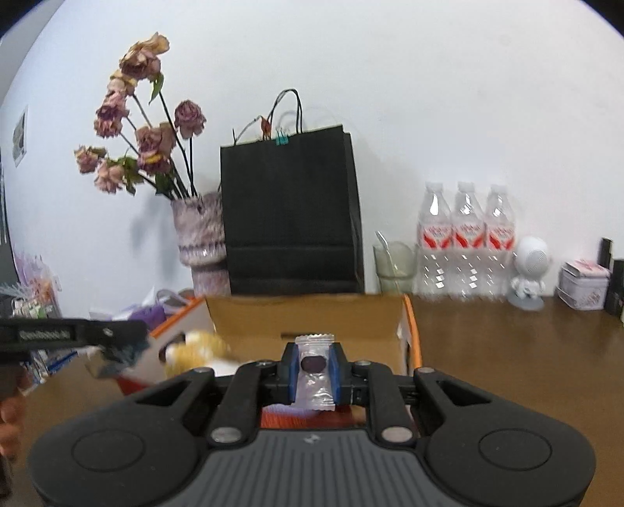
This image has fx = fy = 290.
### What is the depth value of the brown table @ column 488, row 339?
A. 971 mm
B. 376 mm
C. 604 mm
B

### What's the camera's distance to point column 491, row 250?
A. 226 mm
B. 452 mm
B

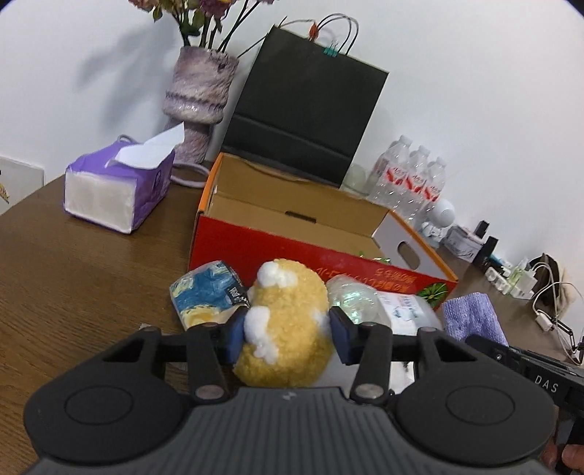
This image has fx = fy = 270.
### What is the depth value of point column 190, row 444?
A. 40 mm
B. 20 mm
A

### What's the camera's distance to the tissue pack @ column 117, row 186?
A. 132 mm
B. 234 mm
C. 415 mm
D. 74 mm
B

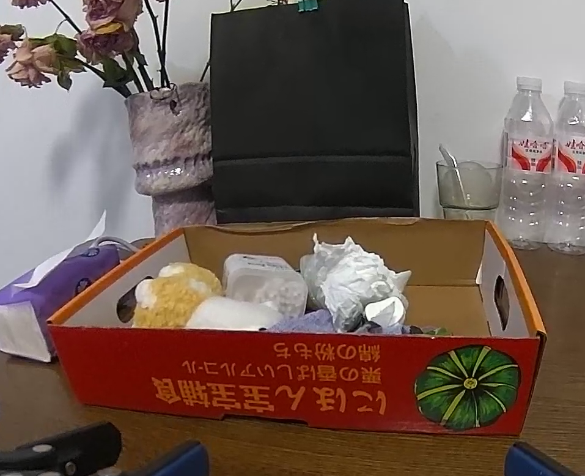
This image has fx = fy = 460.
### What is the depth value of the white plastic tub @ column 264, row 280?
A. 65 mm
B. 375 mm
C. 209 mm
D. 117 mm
B

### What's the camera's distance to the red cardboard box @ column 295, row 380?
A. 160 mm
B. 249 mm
B

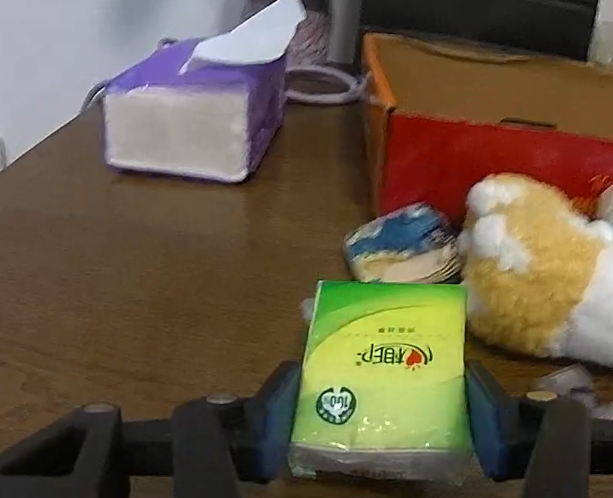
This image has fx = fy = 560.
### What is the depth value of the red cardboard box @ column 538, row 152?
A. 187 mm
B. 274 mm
B

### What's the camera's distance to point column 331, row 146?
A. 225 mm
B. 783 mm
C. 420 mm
C

